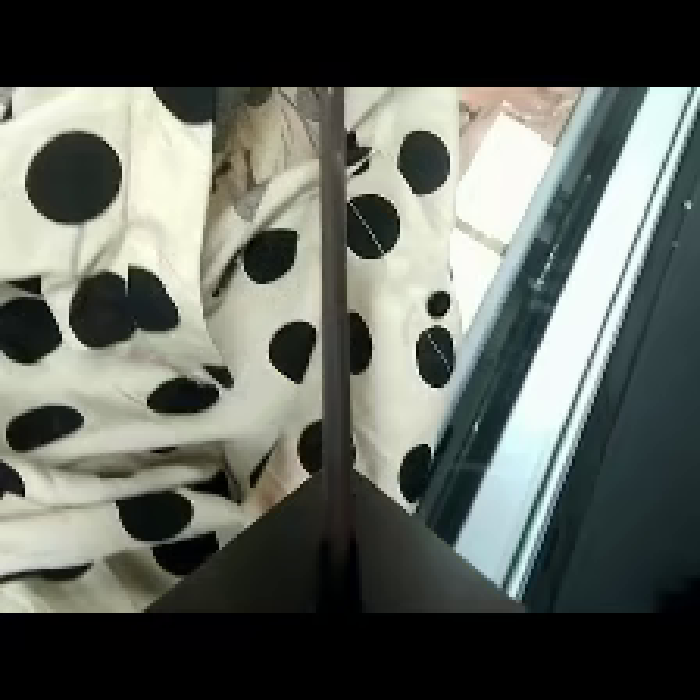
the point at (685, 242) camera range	48.1 centimetres
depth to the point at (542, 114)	50.3 centimetres
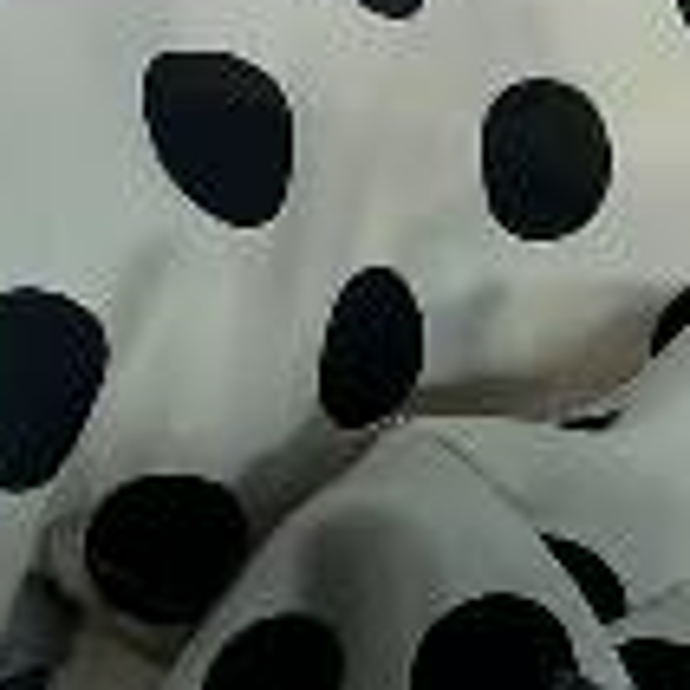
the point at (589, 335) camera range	27.9 centimetres
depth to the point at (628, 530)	24.7 centimetres
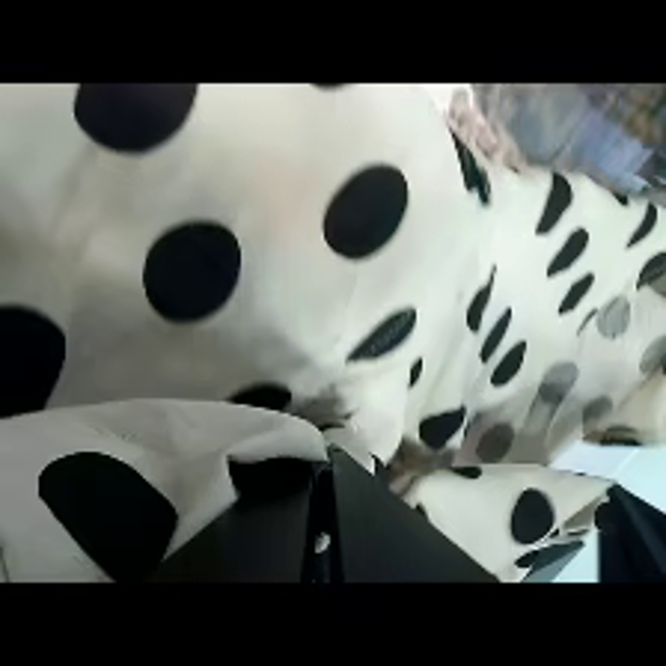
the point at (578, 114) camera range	30.0 centimetres
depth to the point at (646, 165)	37.4 centimetres
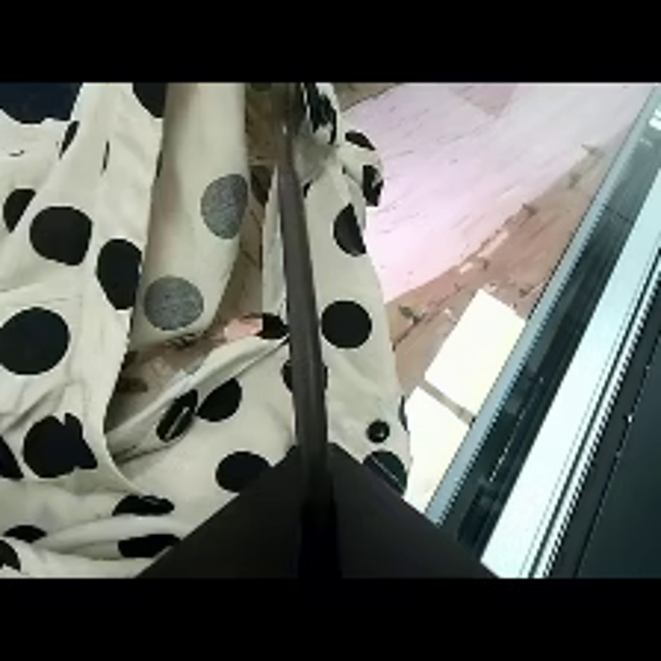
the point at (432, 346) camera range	49.5 centimetres
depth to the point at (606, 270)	59.3 centimetres
